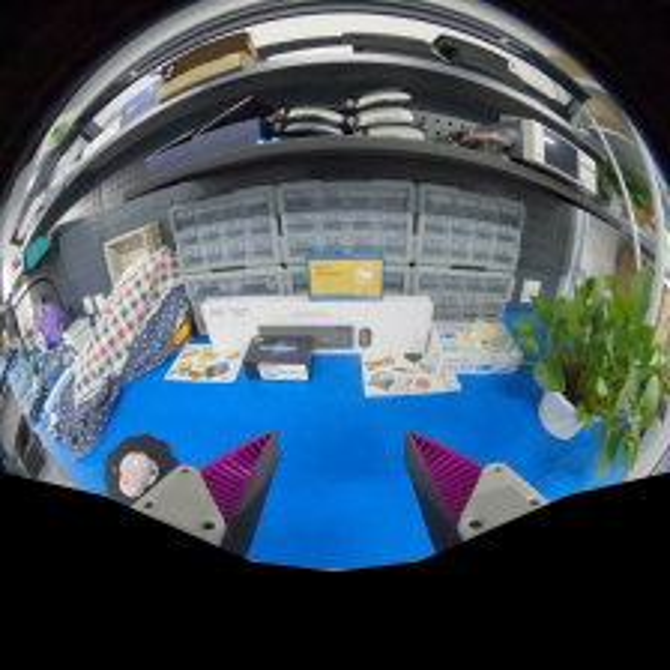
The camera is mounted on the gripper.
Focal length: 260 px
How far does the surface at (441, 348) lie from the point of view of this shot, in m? 0.524 metres
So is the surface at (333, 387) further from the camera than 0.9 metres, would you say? No
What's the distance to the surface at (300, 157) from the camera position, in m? 0.451 metres
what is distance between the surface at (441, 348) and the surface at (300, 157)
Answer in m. 0.503 metres
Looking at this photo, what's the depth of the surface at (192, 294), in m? 0.630 metres
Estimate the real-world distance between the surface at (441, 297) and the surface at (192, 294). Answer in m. 0.648 metres
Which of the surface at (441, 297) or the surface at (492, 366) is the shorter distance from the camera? The surface at (492, 366)
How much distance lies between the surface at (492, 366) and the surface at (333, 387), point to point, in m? 0.368 metres
